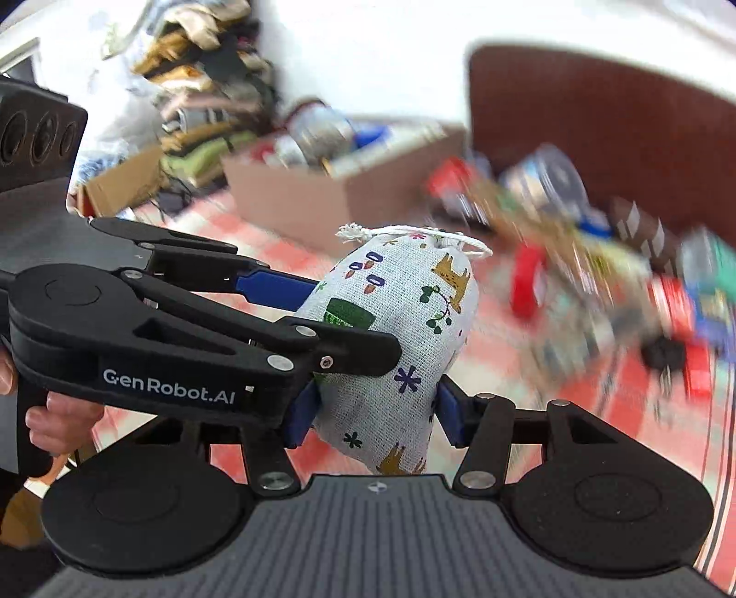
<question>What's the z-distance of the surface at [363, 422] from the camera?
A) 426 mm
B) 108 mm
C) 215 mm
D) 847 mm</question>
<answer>B)</answer>
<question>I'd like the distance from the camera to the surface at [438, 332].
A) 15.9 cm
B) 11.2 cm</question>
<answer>B)</answer>
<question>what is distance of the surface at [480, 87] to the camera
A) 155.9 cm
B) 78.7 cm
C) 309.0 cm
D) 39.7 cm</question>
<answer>D)</answer>
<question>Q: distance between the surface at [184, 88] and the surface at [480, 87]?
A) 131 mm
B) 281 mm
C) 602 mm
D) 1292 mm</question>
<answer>C)</answer>
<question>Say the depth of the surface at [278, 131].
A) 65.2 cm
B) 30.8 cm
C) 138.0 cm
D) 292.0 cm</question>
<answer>A)</answer>
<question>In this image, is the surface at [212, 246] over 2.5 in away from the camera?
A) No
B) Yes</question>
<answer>B)</answer>
